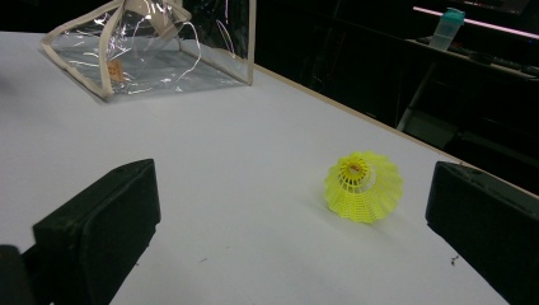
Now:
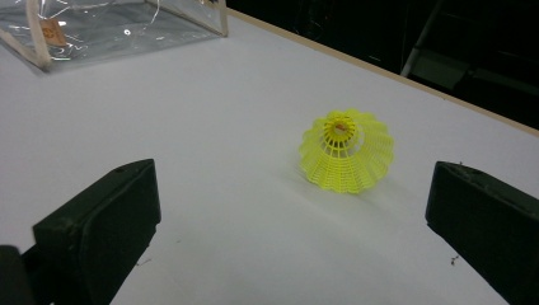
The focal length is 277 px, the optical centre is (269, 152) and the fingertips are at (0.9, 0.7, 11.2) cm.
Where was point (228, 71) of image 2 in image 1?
[255, 115]
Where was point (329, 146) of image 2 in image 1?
[345, 183]
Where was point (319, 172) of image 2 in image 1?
[338, 203]
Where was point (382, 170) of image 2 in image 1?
[392, 205]
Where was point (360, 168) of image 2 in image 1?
[372, 202]
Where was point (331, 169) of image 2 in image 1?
[347, 202]
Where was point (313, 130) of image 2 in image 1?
[336, 167]
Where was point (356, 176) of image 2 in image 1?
[369, 208]
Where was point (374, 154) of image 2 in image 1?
[385, 191]
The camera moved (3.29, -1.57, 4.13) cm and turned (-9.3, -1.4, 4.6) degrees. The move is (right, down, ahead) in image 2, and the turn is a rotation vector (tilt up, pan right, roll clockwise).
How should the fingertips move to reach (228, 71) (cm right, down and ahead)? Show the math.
In image 1: (255, 115)
Lens distortion: small
Without the rotation = (255, 115) rotated by (9.3, 1.4, -4.6) degrees = (257, 69)
Parallax in x = 257 - 228 = 29 px
Pixels from centre = 257 - 269 = -12 px
Depth = (focal length * move right - pixels from centre * move ahead) / parallax = (277 * 3.29 - (-12) * 4.13) / 29 = (911.33 - (-49.56)) / 29 = 960.89 / 29 = 33.1 cm
Right of the camera = (x - centre x) * depth / focal length = (228 - 269) * 33.1 / 277 = -4.9 cm
Down from the camera = (y - centre y) * depth / focal length = (71 - 152) * 33.1 / 277 = -9.7 cm
From the fingertips = (right, down, depth) - fingertips = (-4.9, -9.7, 33.1) - (0.9, 0.7, 11.2) = (-5.8, -10.4, 21.9) cm
Is that point where the fingertips would close? no
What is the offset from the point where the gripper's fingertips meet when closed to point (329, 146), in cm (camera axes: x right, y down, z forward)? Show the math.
In image 1: (345, 183)
Lens distortion: small
Without the rotation = (345, 183) rotated by (9.3, 1.4, -4.6) degrees = (353, 132)
Parallax in x = 353 - 329 = 24 px
Pixels from centre = 353 - 269 = 84 px
Depth = (focal length * move right - pixels from centre * move ahead) / parallax = (277 * 3.29 - 84 * 4.13) / 24 = (911.33 - 346.92) / 24 = 564.41 / 24 = 23.5 cm
Right of the camera = (x - centre x) * depth / focal length = (329 - 269) * 23.5 / 277 = 5.1 cm
Down from the camera = (y - centre y) * depth / focal length = (146 - 152) * 23.5 / 277 = -0.5 cm
From the fingertips = (right, down, depth) - fingertips = (5.1, -0.5, 23.5) - (0.9, 0.7, 11.2) = (4.2, -1.2, 12.3) cm
Is that point where the fingertips would close? no
